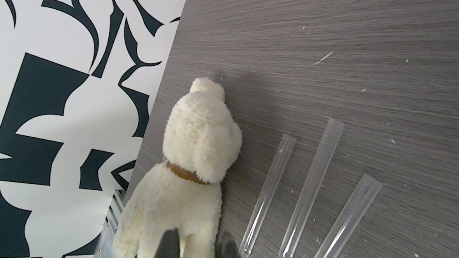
[request] Is the separation between the plush dog at (190, 166) and the tool tip below 100 mm?
[reply] No.
